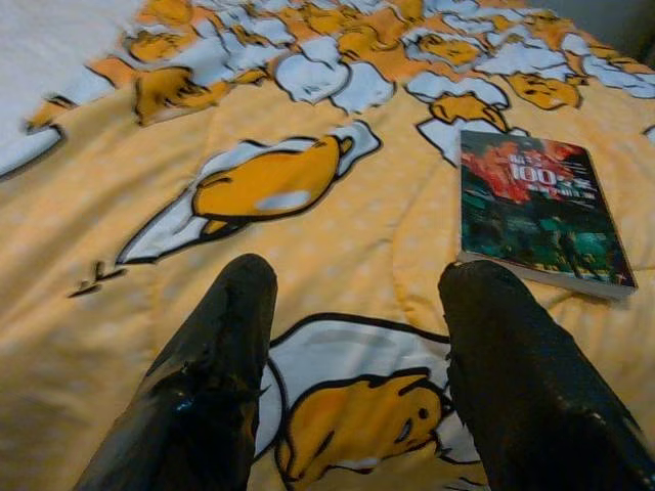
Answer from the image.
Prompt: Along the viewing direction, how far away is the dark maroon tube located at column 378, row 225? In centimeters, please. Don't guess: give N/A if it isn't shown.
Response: N/A

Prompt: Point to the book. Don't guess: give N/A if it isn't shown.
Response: column 537, row 210

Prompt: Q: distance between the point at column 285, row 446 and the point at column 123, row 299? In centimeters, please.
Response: 17 centimetres

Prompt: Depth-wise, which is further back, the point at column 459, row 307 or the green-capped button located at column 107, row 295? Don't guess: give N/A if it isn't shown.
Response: N/A

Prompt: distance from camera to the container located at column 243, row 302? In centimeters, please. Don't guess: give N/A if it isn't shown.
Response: N/A

